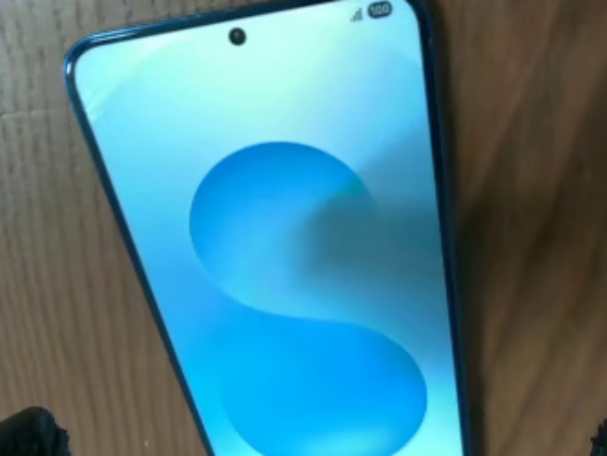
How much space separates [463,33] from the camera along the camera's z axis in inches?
4.87

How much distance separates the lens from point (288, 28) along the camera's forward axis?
0.389ft

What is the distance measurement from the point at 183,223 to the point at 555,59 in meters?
0.09

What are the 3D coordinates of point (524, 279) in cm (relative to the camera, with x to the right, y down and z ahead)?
(5.7, 1.3, 15.1)

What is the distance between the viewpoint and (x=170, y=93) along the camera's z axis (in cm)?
12.6

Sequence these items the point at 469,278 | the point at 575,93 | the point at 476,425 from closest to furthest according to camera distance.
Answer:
the point at 575,93 < the point at 469,278 < the point at 476,425

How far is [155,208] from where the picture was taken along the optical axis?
0.14 m

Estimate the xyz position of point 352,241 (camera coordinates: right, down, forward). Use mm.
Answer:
(12, 3, 140)

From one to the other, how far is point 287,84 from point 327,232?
0.117 feet

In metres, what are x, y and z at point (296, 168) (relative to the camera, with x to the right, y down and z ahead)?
(-0.002, -0.013, 0.132)

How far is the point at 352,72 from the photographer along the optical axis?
122 mm

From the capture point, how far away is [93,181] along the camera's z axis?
0.470 ft

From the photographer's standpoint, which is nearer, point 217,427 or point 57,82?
point 57,82

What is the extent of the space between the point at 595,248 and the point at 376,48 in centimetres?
7.7

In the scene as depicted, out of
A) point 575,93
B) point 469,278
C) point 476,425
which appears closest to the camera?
point 575,93

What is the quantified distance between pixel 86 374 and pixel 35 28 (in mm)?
94

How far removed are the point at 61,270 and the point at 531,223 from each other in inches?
4.70

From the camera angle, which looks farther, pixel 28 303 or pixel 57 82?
pixel 28 303

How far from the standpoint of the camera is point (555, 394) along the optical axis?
16.8 centimetres

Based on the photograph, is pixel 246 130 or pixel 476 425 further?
pixel 476 425

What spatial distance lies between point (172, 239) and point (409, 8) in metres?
0.07

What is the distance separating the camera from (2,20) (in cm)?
12.7

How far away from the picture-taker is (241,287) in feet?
0.48
